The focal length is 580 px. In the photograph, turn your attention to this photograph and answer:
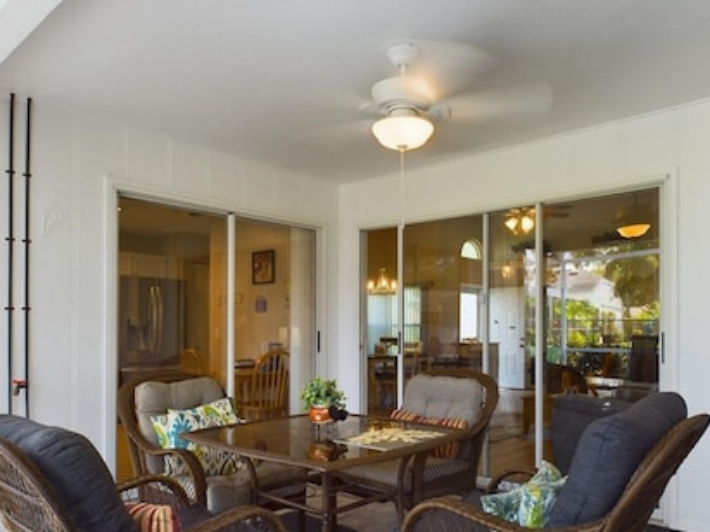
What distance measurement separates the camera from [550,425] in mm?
4248

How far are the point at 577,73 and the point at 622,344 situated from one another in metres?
1.90

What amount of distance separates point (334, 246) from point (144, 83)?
2.62 m

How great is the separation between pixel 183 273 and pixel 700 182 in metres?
3.61

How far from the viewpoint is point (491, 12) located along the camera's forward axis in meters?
2.58

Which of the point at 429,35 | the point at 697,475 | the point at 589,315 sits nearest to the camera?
the point at 429,35

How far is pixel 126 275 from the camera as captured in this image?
407cm

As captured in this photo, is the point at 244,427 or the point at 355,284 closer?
the point at 244,427

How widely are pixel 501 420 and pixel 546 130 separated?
2250 millimetres

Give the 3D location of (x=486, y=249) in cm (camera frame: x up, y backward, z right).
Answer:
(13, -470, 106)

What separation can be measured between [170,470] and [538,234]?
2986mm

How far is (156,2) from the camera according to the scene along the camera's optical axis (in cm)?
250

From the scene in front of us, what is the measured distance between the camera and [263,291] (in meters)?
5.08

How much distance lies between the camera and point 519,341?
448cm

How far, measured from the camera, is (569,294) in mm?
4269

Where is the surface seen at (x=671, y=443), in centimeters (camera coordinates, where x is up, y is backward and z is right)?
(-52, -169, 93)

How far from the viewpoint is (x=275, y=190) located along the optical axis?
200 inches

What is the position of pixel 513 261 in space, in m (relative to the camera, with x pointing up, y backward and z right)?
(0.03, -4.54, 1.24)

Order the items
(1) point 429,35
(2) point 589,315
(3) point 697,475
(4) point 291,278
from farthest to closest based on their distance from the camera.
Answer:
1. (4) point 291,278
2. (2) point 589,315
3. (3) point 697,475
4. (1) point 429,35

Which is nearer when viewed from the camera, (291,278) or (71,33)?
(71,33)

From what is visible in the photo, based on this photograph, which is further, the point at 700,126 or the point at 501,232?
the point at 501,232

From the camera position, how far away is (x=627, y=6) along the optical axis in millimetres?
2524

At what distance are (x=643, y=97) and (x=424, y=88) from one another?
1.42 m
